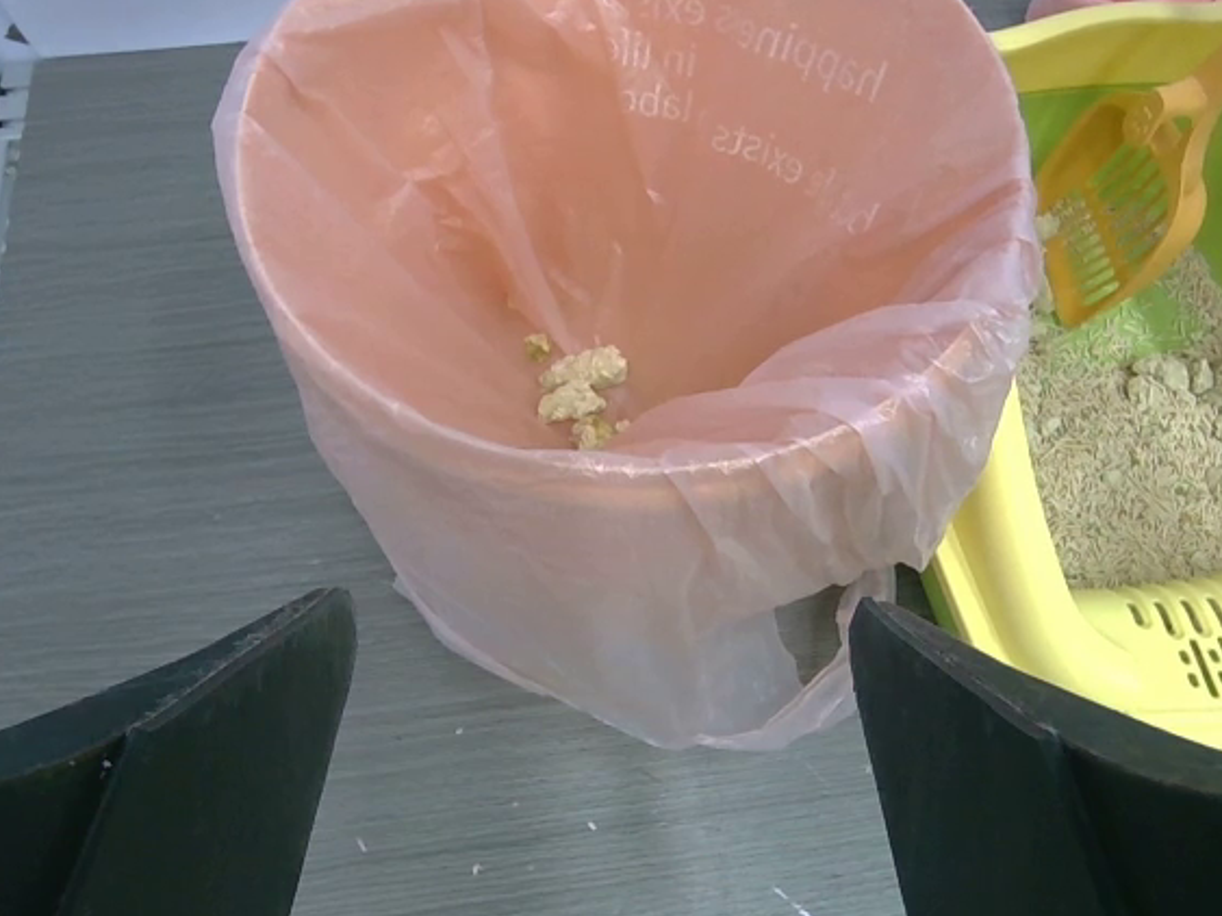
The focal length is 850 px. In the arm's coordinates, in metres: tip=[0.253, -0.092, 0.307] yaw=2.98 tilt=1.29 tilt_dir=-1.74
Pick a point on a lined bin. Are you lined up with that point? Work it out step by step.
Lined bin: pixel (461, 532)
Going straight down, the gripper lands at: (591, 780)
Gap right in the picture ≈ -0.038 m
Gap up in the picture ≈ 0.046 m
Picture right, in the arm's axes = (cos(yaw), sin(yaw)) = (cos(2.98), sin(2.98)) = (-0.987, 0.161)
Picture up, in the arm's axes = (-sin(yaw), cos(yaw)) = (-0.161, -0.987)
Move = gap right × picture right + gap up × picture up = -0.038 × (-0.987, 0.161) + 0.046 × (-0.161, -0.987) = (0.030, -0.052) m
Goal = tip + move = (0.253, -0.092) + (0.030, -0.052) = (0.283, -0.144) m
Length of the move = √(0.030² + (-0.052)²) = 0.060 m
Lined up (within 0.02 m)? 0.060 ≥ 0.02, so no
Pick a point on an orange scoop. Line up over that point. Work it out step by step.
Orange scoop: pixel (1123, 196)
Going straight down, the gripper lands at: (591, 780)
Gap right in the picture ≈ 0.278 m
Gap up in the picture ≈ 0.290 m
Picture right, in the arm's axes = (cos(yaw), sin(yaw)) = (cos(2.98), sin(2.98)) = (-0.987, 0.161)
Picture up, in the arm's axes = (-sin(yaw), cos(yaw)) = (-0.161, -0.987)
Move = gap right × picture right + gap up × picture up = 0.278 × (-0.987, 0.161) + 0.290 × (-0.161, -0.987) = (-0.321, -0.241) m
Goal = tip + move = (0.253, -0.092) + (-0.321, -0.241) = (-0.068, -0.333) m
Length of the move = √((-0.321)² + (-0.241)²) = 0.401 m
Lined up already (within 0.02 m)? 0.401 ≥ 0.02, so no
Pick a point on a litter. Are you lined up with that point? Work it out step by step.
Litter: pixel (1166, 446)
Going straight down, the gripper lands at: (591, 780)
Gap right in the picture ≈ 0.317 m
Gap up in the picture ≈ 0.177 m
Picture right, in the arm's axes = (cos(yaw), sin(yaw)) = (cos(2.98), sin(2.98)) = (-0.987, 0.161)
Picture up, in the arm's axes = (-sin(yaw), cos(yaw)) = (-0.161, -0.987)
Move = gap right × picture right + gap up × picture up = 0.317 × (-0.987, 0.161) + 0.177 × (-0.161, -0.987) = (-0.341, -0.124) m
Goal = tip + move = (0.253, -0.092) + (-0.341, -0.124) = (-0.088, -0.216) m
Length of the move = √((-0.341)² + (-0.124)²) = 0.363 m
Lined up (within 0.02 m)? 0.363 ≥ 0.02, so no
